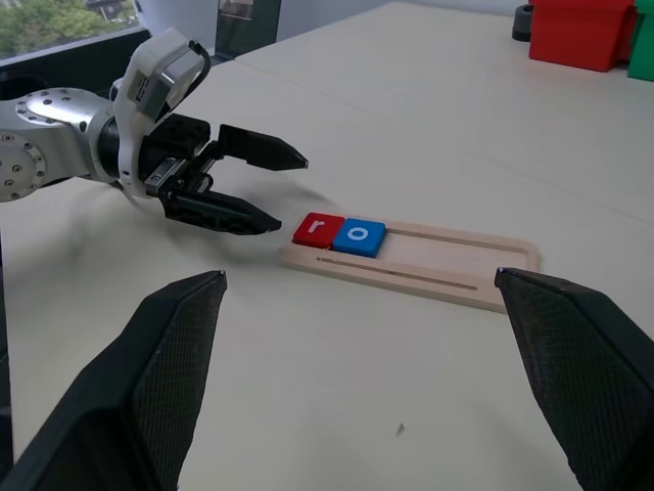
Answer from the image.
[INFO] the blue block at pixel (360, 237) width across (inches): 1.3
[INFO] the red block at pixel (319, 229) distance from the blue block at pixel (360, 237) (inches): 1.3
